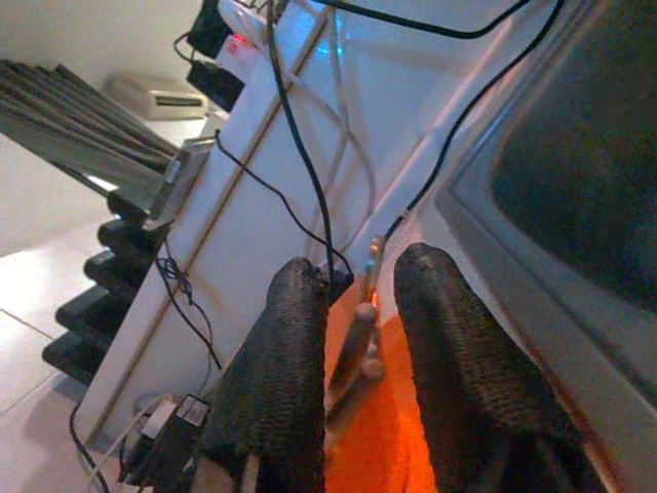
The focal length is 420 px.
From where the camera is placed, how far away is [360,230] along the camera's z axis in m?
0.509

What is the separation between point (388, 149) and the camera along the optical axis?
0.474 m

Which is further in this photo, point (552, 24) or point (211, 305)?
point (211, 305)

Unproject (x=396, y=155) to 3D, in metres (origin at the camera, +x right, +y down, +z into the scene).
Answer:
(0.075, -0.110, 0.477)

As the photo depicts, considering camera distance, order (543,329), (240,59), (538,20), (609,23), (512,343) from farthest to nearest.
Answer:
(240,59) > (538,20) > (609,23) > (543,329) > (512,343)

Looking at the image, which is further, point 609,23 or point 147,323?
point 147,323

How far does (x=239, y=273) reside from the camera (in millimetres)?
540

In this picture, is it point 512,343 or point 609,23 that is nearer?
point 512,343

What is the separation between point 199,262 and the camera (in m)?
0.543

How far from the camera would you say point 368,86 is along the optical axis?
17.64 inches

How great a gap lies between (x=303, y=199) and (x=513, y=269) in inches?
12.17

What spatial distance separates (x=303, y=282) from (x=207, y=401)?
0.579 meters

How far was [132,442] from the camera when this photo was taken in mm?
600

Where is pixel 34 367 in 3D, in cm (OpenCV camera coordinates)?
(-52.0, 20.2, 72.8)

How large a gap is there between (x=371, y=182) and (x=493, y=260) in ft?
0.866

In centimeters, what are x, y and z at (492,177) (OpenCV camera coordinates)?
(13.3, -6.1, 34.2)

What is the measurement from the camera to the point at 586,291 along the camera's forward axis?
0.164m

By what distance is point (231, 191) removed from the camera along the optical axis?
1.649 feet

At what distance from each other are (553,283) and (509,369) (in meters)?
0.139

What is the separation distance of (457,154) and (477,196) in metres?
0.119

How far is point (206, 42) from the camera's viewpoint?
506mm

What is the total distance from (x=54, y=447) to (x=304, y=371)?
30.55 inches

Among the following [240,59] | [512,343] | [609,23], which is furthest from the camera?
[240,59]
